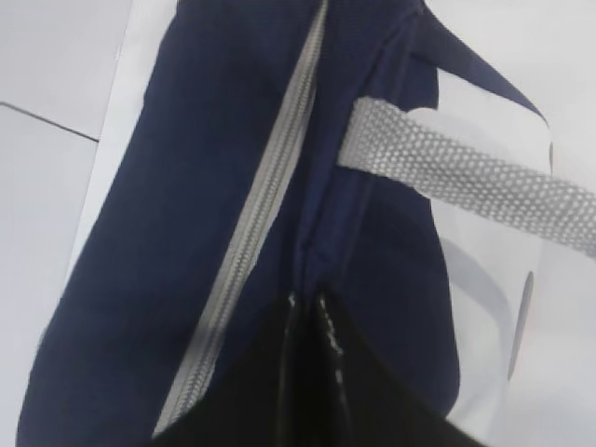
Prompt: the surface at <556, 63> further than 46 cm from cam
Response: no

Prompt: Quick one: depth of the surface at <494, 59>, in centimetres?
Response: The distance from the camera to the surface at <494, 59> is 29.8 cm.

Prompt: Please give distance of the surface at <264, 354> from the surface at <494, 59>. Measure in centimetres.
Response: Measured in 3D, the distance from the surface at <264, 354> to the surface at <494, 59> is 27.8 cm.

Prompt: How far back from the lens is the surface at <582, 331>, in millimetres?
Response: From the viewpoint of this photo, the surface at <582, 331> is 241 mm away.

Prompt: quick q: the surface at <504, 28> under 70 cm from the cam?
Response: yes

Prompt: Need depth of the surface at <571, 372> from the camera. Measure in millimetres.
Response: The estimated depth of the surface at <571, 372> from the camera is 239 mm.

